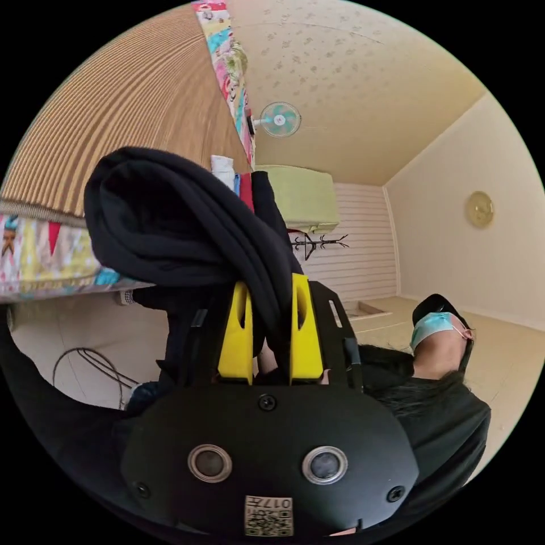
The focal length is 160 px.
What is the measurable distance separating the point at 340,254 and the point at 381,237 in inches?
41.14

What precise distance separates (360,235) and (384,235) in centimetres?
59.2

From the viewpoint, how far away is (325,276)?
3.004 metres

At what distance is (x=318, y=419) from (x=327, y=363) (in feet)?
0.089

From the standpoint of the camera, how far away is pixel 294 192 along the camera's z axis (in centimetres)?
234.3

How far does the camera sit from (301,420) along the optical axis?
0.041 m

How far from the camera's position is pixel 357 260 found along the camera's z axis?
2.935 meters

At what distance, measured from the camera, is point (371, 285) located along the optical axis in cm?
294.2

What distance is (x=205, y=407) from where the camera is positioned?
0.042 metres

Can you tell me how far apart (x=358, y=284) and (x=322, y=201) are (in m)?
1.732

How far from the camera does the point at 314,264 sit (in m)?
2.982

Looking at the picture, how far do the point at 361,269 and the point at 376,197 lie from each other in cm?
164.1

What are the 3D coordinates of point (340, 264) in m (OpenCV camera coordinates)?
(1.259, -0.275, 2.965)

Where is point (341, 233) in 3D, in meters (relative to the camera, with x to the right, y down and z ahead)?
(1.288, -0.886, 2.912)

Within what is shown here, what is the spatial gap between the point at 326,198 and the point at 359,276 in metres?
1.624

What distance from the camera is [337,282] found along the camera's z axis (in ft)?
9.853

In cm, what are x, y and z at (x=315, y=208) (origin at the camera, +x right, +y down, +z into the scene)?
(65.1, -115.1, 243.6)

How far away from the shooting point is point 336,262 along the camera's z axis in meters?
2.964
